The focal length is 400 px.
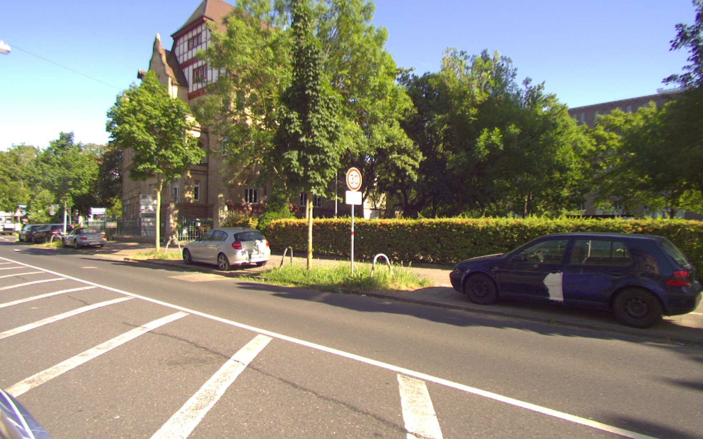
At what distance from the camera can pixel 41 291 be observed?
830cm

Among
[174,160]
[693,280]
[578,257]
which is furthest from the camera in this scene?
[174,160]

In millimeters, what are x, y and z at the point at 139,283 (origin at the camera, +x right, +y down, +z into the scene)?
(-5532, 1624, 10264)

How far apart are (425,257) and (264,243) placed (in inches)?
229

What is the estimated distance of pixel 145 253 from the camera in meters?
21.0

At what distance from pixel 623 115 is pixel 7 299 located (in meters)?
57.8

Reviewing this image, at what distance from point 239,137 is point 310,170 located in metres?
11.8

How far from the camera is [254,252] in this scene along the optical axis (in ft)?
44.0

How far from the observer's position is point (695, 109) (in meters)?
20.0

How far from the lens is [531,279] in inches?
292

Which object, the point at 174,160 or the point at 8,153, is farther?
the point at 8,153

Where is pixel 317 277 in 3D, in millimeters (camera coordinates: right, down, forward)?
(-914, 1526, 10742)

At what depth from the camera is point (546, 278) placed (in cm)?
724

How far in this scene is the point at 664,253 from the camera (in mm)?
6283

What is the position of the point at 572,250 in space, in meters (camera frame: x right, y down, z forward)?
(3.77, 0.51, 7.03)

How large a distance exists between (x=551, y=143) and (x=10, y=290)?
26951mm

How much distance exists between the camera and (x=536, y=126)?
87.9ft

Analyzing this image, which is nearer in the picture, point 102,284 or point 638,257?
point 638,257

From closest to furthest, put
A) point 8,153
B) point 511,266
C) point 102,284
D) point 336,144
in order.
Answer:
1. point 511,266
2. point 102,284
3. point 336,144
4. point 8,153

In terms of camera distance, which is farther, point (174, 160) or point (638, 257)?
point (174, 160)

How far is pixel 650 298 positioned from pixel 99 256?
22434 millimetres

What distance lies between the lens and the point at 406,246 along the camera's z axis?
1454 centimetres

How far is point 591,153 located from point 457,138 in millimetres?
29580
